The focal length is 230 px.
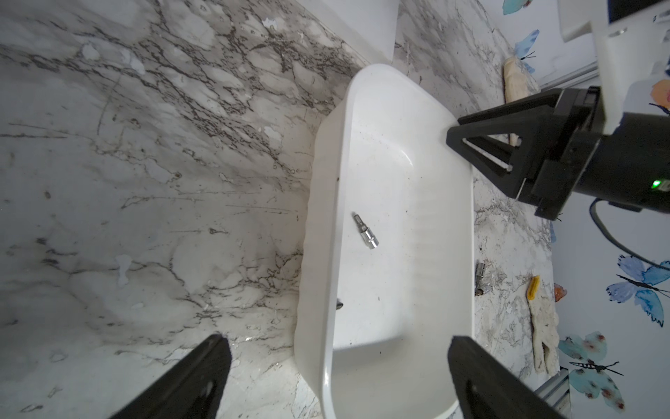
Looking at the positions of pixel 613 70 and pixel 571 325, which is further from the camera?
pixel 571 325

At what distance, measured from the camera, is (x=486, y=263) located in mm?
381

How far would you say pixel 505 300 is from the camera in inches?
16.25

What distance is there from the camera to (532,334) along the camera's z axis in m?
0.48

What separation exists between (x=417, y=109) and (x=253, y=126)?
136 millimetres

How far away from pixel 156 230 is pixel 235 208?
45 mm

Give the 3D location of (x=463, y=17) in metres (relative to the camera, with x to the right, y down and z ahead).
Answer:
(0.222, -0.323, 0.412)

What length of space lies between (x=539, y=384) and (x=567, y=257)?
32.7 centimetres

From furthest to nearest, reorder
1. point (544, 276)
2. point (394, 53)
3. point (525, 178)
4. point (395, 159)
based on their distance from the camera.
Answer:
point (544, 276), point (394, 53), point (395, 159), point (525, 178)

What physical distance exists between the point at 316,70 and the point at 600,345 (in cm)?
84.0

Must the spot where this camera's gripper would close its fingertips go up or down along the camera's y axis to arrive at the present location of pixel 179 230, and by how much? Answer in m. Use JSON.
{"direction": "up", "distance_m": 0.041}

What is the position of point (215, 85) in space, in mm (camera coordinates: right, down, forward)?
(-85, -84, 164)

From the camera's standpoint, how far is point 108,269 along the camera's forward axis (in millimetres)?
125

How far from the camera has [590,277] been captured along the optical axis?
0.58m

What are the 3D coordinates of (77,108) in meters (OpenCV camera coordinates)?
(-0.137, -0.052, 0.123)

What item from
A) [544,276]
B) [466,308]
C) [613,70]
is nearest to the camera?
[613,70]

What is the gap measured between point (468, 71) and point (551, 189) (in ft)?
1.10

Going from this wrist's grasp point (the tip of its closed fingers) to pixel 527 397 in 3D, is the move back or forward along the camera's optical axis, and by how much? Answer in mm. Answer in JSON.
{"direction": "back", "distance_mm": 32}

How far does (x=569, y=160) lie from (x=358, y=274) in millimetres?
161

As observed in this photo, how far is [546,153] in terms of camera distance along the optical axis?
0.16 meters

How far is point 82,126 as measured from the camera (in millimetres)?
123

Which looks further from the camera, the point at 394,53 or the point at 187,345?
the point at 394,53

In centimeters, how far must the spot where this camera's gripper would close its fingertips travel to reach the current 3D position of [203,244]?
10.8

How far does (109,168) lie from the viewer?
12.8cm

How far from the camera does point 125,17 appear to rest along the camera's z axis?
0.14 m

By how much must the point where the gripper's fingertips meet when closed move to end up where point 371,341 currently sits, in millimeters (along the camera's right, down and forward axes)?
(30, 57, 115)

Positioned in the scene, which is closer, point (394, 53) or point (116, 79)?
point (116, 79)
